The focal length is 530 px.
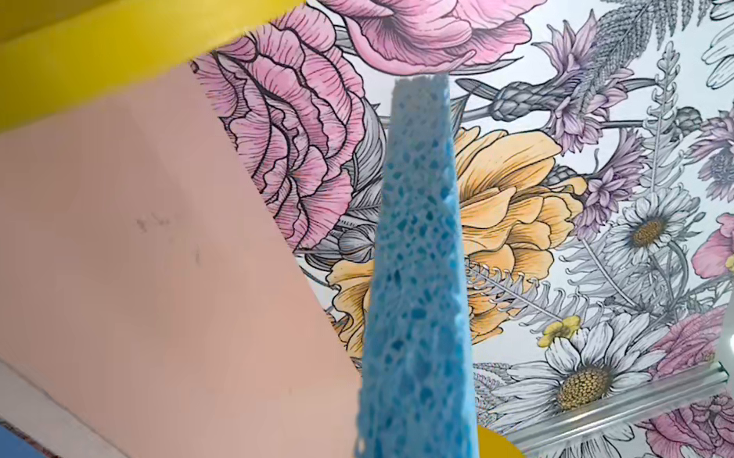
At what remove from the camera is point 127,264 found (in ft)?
0.613

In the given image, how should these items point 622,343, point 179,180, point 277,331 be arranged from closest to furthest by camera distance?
point 179,180
point 277,331
point 622,343

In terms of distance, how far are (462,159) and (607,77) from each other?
0.515 ft

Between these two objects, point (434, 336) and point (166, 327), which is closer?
point (434, 336)

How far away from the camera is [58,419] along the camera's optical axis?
0.142 metres

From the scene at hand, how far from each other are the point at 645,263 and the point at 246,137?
0.531 metres

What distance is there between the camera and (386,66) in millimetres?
438

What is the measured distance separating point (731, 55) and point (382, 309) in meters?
0.559

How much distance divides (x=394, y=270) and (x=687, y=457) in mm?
960

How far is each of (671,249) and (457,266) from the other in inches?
27.17

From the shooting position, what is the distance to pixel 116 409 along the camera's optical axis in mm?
159

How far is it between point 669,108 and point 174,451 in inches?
20.94

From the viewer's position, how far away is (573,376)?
82.6 centimetres

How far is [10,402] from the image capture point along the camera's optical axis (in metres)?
0.134

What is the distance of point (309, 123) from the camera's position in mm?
464

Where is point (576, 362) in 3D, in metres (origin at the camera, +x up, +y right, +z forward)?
(-0.196, 0.332, 0.798)

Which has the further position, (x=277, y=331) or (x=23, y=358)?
(x=277, y=331)

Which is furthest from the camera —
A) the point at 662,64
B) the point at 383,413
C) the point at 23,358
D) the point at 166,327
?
the point at 662,64

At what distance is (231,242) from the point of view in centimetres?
28.2

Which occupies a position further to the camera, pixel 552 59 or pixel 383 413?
pixel 552 59

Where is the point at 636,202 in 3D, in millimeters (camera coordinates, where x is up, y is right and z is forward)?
(31, 322, 590)

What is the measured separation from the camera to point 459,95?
0.465 m

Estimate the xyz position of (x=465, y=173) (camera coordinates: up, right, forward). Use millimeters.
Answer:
(54, 101, 524)
